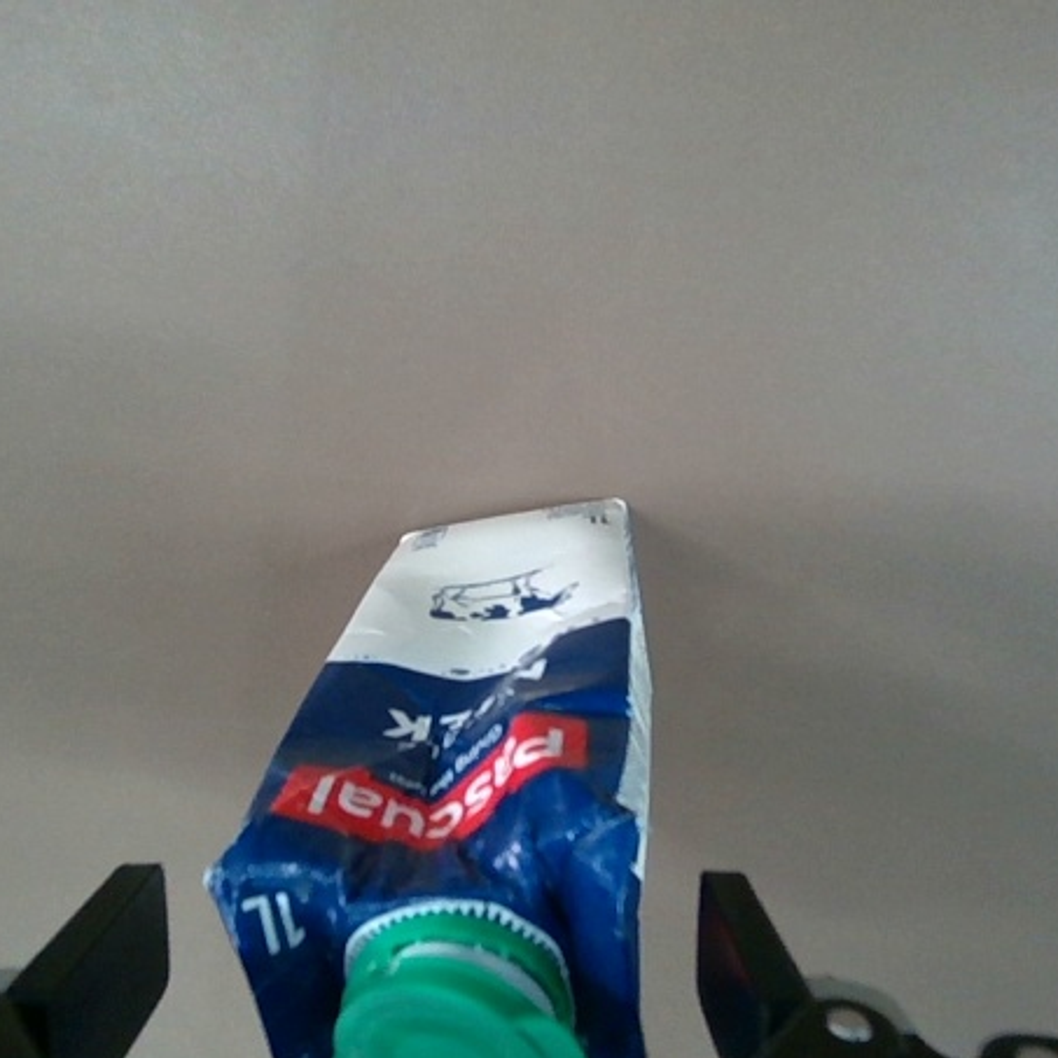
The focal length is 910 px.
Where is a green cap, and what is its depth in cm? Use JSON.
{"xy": [456, 1014], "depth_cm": 10.9}
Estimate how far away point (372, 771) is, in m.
0.15
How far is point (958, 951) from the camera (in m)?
0.33
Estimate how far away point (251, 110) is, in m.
0.27
